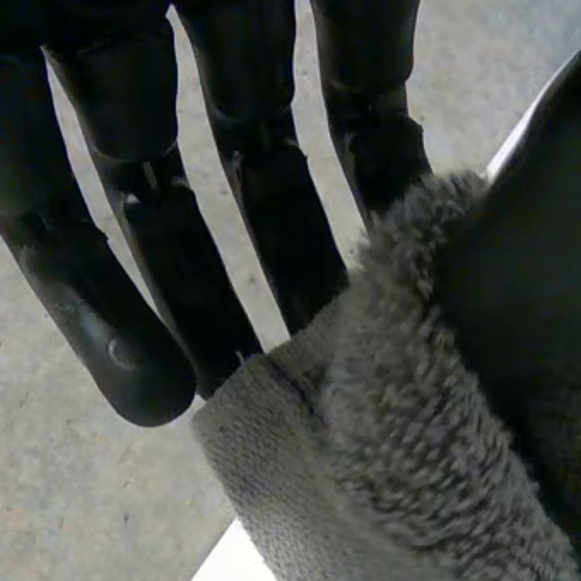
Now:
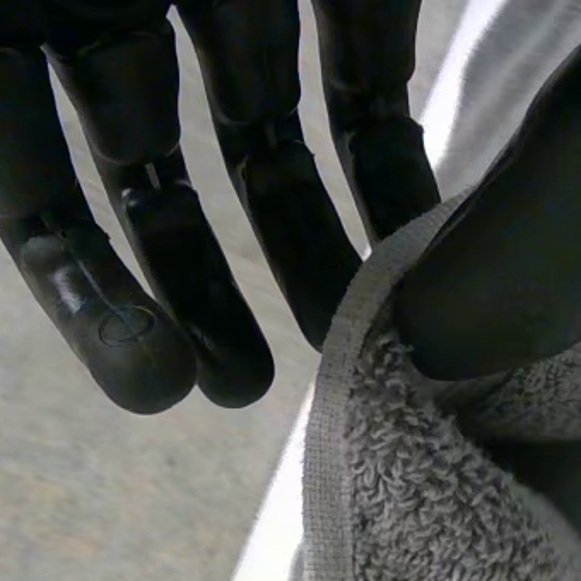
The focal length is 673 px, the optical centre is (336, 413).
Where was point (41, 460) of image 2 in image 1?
[14, 493]
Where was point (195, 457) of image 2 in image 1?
[148, 518]
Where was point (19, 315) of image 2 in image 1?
[28, 366]
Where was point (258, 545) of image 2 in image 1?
out of view
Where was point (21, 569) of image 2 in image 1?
out of view
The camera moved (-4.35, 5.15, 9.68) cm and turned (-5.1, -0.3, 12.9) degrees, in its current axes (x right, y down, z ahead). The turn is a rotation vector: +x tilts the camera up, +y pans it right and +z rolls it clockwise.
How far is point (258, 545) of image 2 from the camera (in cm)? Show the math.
In image 1: out of view, so can't triangulate
Depth by eye ≈ 62.6 cm
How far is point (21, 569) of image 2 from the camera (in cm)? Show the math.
In image 1: out of view, so can't triangulate
Depth by eye ≈ 60.3 cm
